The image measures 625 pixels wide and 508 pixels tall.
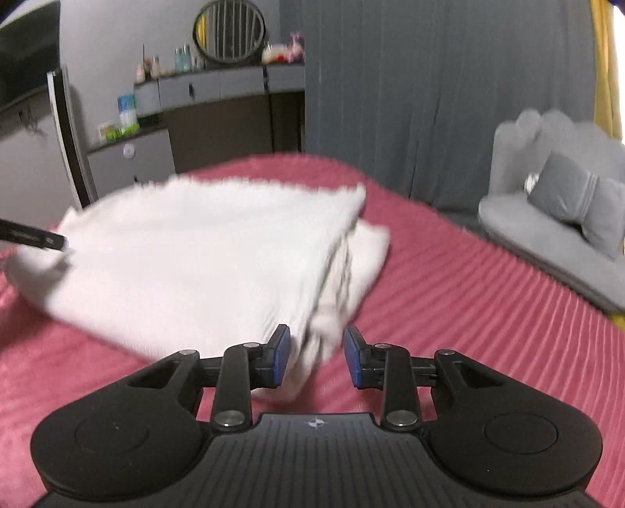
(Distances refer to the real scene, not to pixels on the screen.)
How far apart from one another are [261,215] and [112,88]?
1564mm

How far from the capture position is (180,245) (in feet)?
0.890

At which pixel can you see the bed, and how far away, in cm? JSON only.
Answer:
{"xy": [469, 313], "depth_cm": 22.6}

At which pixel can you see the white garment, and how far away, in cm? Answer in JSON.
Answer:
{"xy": [203, 250], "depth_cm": 26.2}

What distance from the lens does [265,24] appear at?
1343 millimetres

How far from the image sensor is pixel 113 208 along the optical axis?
0.379 meters

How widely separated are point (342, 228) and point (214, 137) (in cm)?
167.6

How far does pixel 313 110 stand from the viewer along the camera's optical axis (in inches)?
56.16

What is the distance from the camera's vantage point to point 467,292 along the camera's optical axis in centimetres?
24.9

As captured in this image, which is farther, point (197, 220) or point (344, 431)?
point (197, 220)

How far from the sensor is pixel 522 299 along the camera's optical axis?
9.40 inches

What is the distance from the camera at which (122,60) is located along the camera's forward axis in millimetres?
1003

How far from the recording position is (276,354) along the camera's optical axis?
102 mm

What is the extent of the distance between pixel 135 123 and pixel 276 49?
0.913 m

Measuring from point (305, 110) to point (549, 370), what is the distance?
163.7 centimetres

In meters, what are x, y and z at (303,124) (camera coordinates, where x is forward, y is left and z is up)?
(1.579, 0.080, 0.829)

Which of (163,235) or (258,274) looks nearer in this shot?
(258,274)

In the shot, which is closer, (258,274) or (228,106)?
(258,274)

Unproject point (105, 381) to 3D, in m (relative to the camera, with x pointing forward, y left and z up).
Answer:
(0.165, 0.159, -0.088)
